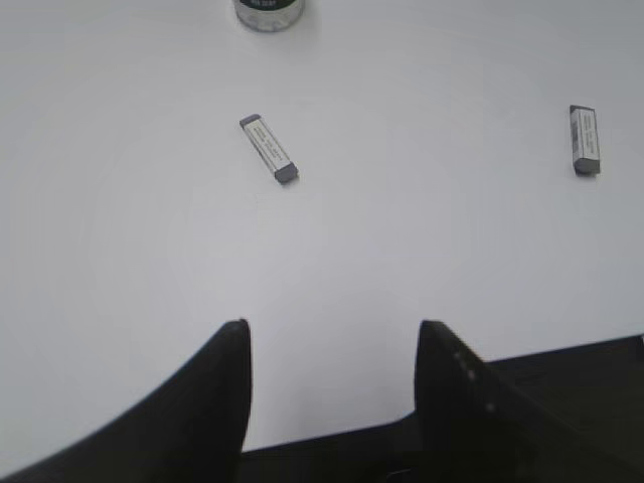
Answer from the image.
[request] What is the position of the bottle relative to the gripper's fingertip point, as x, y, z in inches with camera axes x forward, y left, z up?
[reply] (10.9, 1.9, 7.8)
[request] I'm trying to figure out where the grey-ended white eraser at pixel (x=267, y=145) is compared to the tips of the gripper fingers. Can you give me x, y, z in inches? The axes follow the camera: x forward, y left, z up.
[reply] (9.6, 1.7, 3.5)
